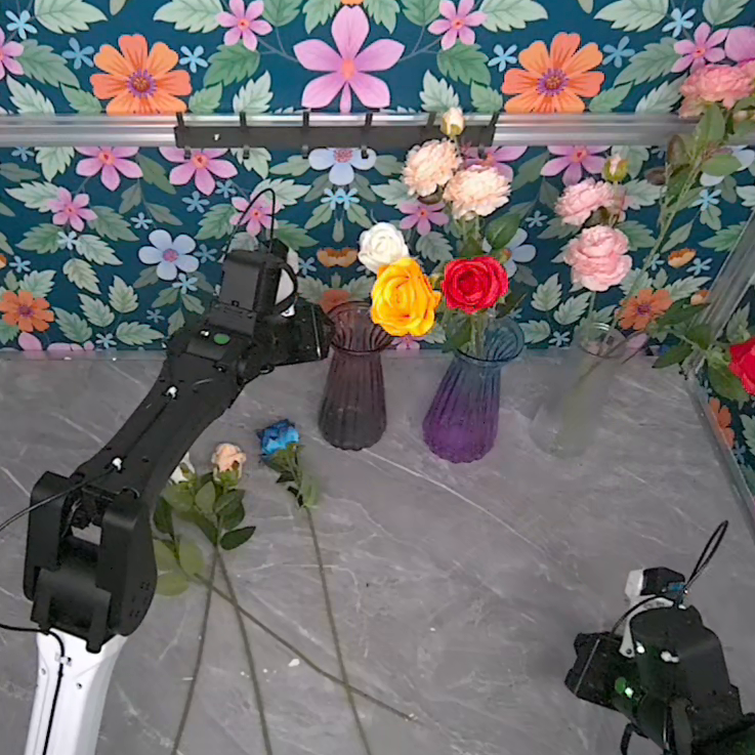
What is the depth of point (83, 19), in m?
0.853
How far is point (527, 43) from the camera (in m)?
0.880
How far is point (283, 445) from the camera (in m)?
1.054
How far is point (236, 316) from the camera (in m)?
0.765
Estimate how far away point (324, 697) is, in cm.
87.4
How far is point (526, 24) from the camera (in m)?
0.858
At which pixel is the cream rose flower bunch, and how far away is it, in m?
(441, 168), 0.880 m
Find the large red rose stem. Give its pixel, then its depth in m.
(475, 285), 0.694 m
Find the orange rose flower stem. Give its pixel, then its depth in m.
(405, 300), 0.700 m
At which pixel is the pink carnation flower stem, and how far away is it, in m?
(598, 249), 0.874 m
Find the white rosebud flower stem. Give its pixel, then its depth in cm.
(380, 243), 74.4 cm
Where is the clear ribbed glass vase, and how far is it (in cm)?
(584, 397), 102.7 cm
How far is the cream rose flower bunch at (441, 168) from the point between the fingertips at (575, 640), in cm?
55.8
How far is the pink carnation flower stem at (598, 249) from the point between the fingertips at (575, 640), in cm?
44.7
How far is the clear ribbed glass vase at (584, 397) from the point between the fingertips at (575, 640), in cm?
35.1
